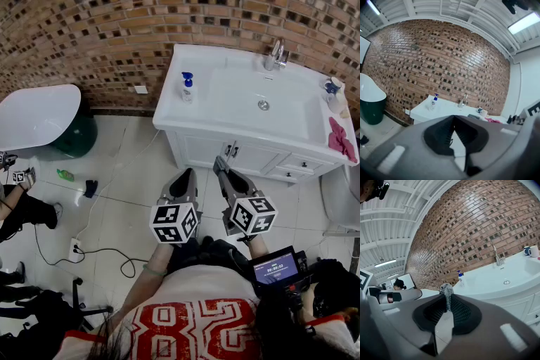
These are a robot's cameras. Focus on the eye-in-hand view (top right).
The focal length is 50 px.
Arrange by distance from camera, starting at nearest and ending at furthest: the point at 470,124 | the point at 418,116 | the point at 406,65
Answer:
the point at 470,124 → the point at 418,116 → the point at 406,65

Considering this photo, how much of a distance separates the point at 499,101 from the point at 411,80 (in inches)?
74.56

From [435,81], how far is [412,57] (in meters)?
0.582

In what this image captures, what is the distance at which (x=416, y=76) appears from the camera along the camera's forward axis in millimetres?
725

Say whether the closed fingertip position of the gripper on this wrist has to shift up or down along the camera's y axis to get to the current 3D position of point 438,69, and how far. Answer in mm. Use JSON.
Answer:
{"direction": "up", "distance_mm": 369}

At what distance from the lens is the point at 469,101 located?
2.847ft

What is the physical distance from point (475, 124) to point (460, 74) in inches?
31.89

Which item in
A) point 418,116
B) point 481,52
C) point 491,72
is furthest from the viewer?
point 491,72

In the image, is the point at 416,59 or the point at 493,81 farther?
the point at 493,81

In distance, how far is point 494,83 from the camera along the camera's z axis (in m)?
0.913

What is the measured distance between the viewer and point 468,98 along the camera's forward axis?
0.861m

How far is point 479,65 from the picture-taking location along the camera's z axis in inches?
32.96

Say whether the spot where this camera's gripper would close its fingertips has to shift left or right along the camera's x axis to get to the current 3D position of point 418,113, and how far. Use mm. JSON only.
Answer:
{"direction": "left", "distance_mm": 249}

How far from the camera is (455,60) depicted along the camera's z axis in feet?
2.554

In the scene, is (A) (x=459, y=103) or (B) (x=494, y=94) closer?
(A) (x=459, y=103)

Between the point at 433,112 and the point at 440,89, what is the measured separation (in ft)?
1.284

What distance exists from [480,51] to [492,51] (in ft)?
1.418

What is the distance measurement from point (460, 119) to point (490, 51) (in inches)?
58.45

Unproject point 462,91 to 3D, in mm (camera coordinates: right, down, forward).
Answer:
(195, 20, 835)

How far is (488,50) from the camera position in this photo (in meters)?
0.838

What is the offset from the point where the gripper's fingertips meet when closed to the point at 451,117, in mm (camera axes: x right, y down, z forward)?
(-9, 2, -13)

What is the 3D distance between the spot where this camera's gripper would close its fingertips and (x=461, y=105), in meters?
0.705

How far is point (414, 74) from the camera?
71.9cm

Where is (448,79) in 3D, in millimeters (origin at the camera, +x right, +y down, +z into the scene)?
(-24, -158, 792)

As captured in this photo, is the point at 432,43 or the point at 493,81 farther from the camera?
the point at 493,81

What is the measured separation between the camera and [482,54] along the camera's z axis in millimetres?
828

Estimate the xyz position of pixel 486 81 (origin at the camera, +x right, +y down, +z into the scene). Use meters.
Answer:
(0.701, -0.165, 0.882)
